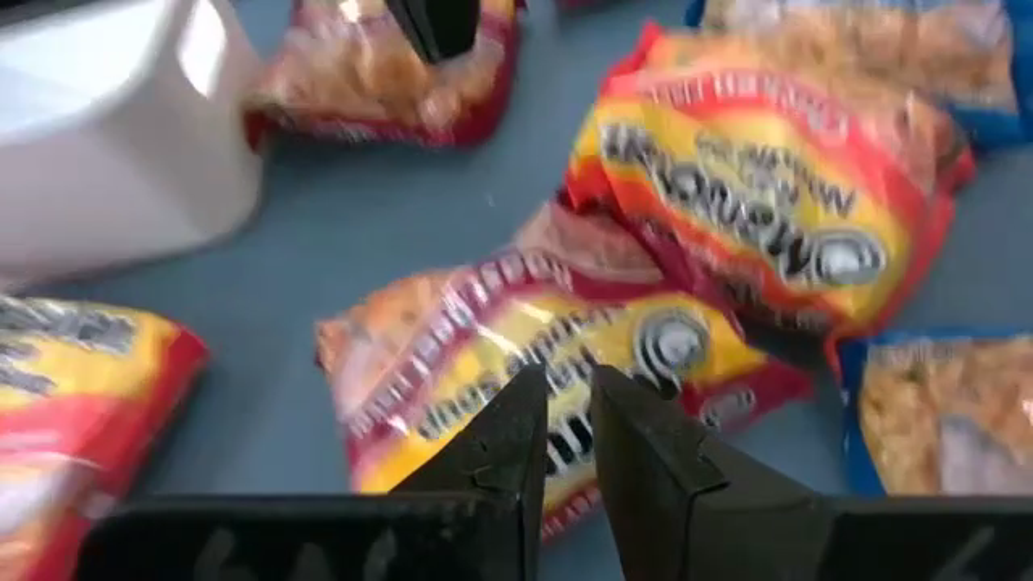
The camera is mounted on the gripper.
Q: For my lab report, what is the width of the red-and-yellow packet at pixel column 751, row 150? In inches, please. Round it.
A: 5
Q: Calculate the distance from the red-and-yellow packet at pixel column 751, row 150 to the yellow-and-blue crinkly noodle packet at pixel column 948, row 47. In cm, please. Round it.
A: 11
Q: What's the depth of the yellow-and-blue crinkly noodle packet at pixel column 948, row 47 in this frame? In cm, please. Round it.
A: 19
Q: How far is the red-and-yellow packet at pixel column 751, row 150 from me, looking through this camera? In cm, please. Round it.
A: 16
